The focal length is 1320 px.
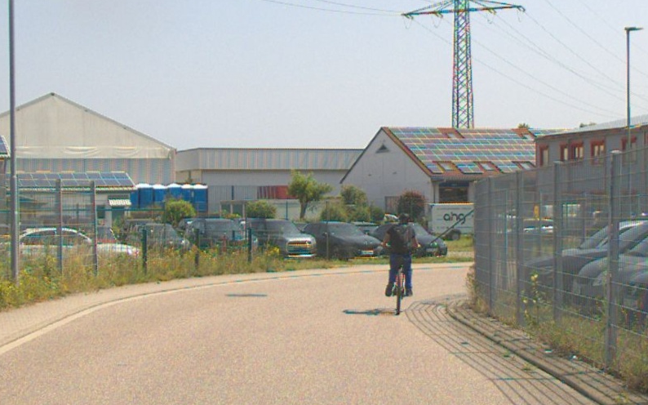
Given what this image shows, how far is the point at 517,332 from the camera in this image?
1719 centimetres

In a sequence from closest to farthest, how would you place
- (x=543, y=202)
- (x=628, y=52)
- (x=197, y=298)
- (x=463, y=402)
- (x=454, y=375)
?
1. (x=463, y=402)
2. (x=454, y=375)
3. (x=543, y=202)
4. (x=197, y=298)
5. (x=628, y=52)

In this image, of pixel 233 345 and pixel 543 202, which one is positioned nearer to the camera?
pixel 233 345

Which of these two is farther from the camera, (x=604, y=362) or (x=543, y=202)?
(x=543, y=202)

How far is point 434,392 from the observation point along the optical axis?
37.8ft

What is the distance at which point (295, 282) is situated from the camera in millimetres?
30470

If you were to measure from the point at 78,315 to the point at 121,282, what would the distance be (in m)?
7.97

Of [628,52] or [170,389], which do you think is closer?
[170,389]

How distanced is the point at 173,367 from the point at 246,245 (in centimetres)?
2204

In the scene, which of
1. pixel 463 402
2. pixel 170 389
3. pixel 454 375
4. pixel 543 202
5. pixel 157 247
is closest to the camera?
pixel 463 402

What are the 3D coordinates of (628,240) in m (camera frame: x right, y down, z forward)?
(2.89, 0.35, 12.50)

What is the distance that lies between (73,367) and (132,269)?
16033 millimetres

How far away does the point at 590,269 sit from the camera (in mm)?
14104

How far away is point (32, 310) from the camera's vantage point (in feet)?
65.1

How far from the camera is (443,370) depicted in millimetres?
13276

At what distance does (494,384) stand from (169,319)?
8.13 m

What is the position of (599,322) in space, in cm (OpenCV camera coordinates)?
(285, 118, 1361)

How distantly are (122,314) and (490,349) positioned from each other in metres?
6.80

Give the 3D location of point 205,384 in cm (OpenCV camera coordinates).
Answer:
(-107, 157, 1186)

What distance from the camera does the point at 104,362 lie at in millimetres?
13495

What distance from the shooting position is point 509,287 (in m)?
19.1

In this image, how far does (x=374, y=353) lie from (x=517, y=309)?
4.13 meters

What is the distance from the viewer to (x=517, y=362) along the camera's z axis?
45.5ft
